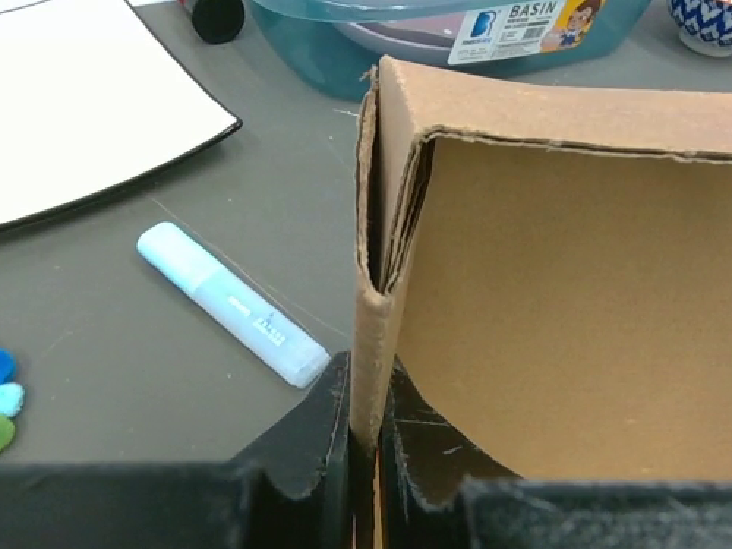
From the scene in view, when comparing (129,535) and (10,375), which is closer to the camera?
(129,535)

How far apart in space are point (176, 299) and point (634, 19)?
16.40 inches

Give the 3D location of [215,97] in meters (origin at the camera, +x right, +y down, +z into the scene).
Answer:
(-0.095, -0.112, 0.365)

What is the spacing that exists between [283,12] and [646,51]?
13.12 inches

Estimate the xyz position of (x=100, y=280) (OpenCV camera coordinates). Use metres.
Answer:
(-0.137, 0.003, 0.293)

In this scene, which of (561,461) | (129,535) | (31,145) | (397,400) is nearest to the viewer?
(129,535)

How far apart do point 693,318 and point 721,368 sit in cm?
2.1

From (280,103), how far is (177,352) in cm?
20.7

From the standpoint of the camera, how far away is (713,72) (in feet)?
1.611

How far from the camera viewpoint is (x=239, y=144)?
0.372m

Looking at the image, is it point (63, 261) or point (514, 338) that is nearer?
point (514, 338)

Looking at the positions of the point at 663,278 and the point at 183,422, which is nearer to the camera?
the point at 663,278

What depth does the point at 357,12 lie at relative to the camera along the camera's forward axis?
0.332 meters

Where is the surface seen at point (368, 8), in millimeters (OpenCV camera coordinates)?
(1, -152, 329)

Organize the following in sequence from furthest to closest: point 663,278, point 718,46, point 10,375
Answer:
point 718,46
point 10,375
point 663,278

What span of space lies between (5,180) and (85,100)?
80mm

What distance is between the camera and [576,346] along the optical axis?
0.533 ft

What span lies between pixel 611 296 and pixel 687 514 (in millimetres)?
135

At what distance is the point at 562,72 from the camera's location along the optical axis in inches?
18.26

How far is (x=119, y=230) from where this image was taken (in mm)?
315

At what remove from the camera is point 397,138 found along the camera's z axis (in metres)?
0.084

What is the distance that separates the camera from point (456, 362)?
0.531 ft

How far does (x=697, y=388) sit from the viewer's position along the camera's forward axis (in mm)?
169
